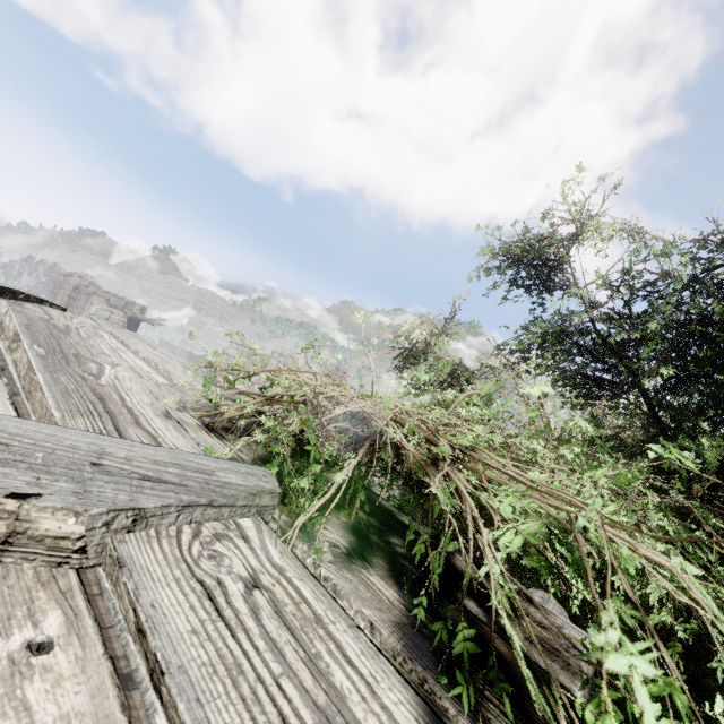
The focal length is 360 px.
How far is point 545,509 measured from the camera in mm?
1178

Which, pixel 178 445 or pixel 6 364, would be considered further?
pixel 6 364

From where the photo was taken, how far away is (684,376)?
12.7 ft

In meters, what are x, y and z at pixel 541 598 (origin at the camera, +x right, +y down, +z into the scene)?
(0.95, 1.26, 1.92)

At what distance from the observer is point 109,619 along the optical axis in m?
0.81

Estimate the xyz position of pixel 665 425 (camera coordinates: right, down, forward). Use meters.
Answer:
(3.63, 0.76, 4.33)

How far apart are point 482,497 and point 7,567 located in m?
1.28

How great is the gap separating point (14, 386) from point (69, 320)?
2.93 metres

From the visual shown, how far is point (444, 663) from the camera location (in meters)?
1.00

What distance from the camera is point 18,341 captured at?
82.4 inches

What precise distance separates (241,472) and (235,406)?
701mm

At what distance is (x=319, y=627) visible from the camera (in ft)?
3.25

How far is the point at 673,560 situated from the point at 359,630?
2.81 feet

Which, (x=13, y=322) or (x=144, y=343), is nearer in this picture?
(x=13, y=322)

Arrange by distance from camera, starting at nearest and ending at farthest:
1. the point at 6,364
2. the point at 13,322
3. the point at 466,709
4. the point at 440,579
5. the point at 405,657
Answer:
1. the point at 466,709
2. the point at 405,657
3. the point at 440,579
4. the point at 6,364
5. the point at 13,322

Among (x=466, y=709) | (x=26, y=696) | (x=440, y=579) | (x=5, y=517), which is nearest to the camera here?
(x=26, y=696)

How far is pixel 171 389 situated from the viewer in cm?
265

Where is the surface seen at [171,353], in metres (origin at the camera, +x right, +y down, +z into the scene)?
(-2.35, -0.10, 4.47)

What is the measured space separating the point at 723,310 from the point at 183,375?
491cm

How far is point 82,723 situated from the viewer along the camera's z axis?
24.0 inches

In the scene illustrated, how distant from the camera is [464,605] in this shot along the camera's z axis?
148 centimetres

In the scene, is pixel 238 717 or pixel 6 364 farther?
pixel 6 364

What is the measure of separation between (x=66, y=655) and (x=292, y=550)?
73 centimetres
